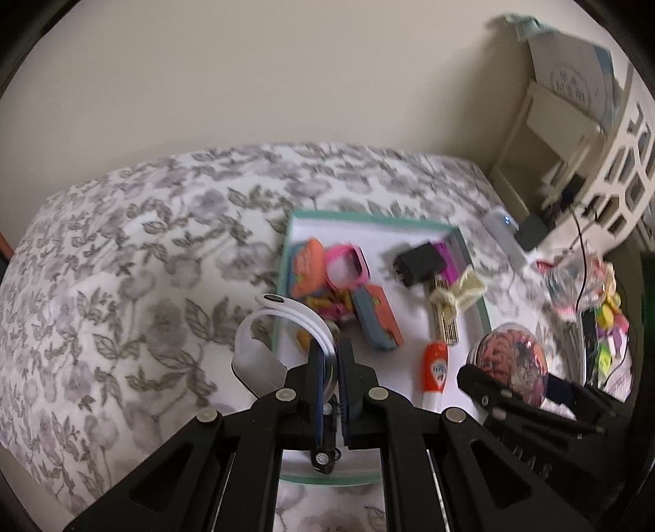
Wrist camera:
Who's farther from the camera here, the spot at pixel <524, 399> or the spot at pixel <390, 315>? spot at pixel <390, 315>
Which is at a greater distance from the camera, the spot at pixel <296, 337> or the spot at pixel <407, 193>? spot at pixel <407, 193>
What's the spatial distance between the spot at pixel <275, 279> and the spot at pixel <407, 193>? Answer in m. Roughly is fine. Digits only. 0.26
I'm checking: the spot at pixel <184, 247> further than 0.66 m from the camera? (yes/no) No
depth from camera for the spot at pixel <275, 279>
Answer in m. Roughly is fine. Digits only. 0.28
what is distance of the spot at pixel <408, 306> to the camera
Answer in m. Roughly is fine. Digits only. 0.27
